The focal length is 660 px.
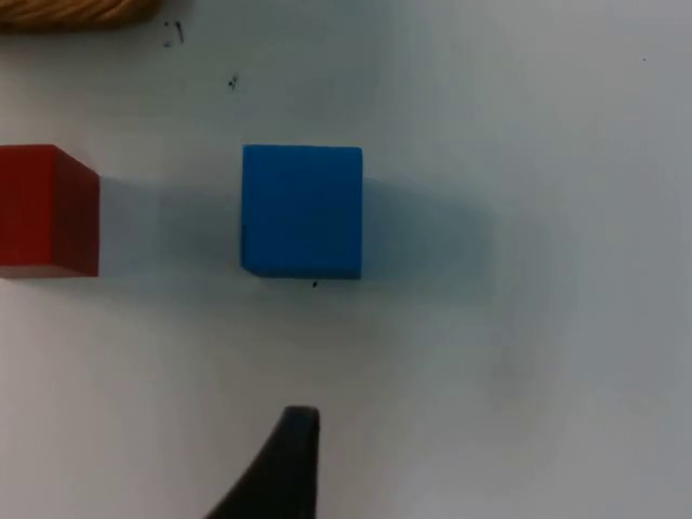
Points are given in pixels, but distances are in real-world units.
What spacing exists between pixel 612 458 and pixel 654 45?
0.656 ft

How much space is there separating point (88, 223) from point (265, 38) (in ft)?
0.408

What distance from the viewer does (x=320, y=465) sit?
1.004 feet

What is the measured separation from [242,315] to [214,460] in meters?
0.068

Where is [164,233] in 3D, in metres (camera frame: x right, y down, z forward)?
(-0.087, -0.022, 0.318)

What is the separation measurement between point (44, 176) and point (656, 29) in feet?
0.957

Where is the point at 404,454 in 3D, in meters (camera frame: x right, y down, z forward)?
(0.028, 0.082, 0.306)

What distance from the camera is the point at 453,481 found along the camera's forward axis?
304 mm

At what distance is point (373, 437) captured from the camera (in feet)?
1.007

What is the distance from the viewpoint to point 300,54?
0.327 metres

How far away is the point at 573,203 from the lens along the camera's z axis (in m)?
0.318

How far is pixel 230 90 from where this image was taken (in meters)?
0.325

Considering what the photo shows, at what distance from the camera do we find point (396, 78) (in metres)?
0.325

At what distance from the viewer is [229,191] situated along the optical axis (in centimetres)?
32.0

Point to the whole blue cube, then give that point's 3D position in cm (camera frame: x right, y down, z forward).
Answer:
(303, 208), at (-1.7, -2.9, 26.8)
